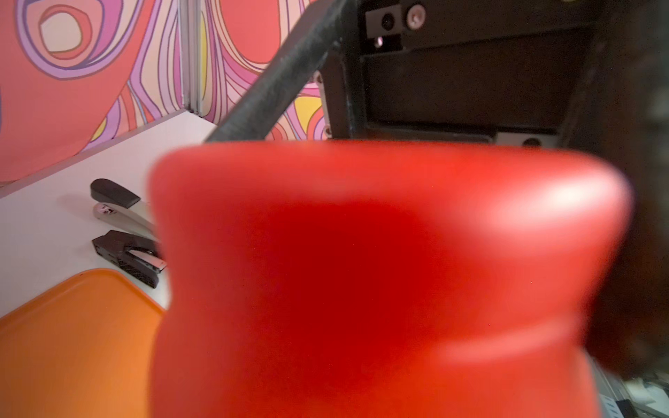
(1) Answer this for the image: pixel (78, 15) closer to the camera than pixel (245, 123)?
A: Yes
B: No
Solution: B: No
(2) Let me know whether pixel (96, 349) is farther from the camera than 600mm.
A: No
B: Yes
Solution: A: No
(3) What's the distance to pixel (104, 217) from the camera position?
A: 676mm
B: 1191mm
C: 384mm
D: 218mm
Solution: C: 384mm
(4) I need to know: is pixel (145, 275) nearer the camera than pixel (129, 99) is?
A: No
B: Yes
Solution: B: Yes
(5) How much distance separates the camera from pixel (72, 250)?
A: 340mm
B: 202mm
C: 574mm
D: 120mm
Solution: A: 340mm
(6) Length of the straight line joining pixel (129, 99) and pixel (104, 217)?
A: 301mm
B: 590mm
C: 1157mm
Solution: A: 301mm
